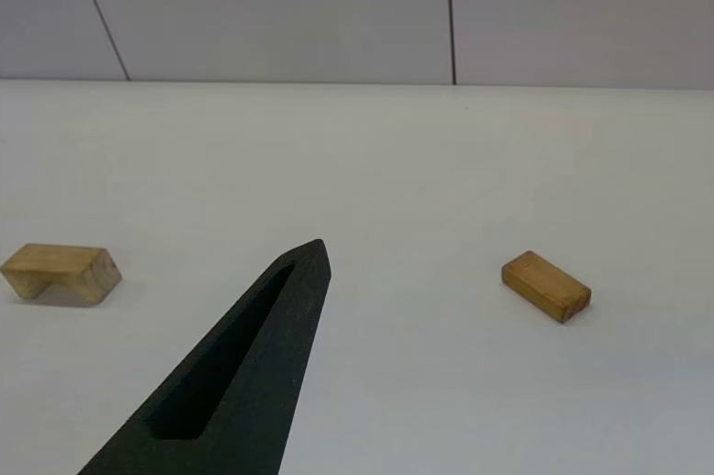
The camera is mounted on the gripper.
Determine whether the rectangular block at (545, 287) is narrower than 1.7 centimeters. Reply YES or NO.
NO
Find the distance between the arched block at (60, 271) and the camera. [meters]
0.402 meters
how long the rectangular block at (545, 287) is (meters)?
0.060 meters
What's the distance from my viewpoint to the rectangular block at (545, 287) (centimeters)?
39.6 centimeters
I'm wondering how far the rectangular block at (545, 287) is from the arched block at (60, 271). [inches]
13.3 inches
